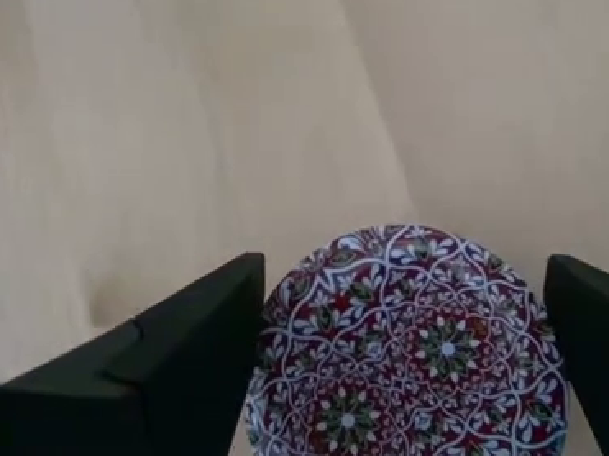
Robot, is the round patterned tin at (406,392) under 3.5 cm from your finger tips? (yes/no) Yes
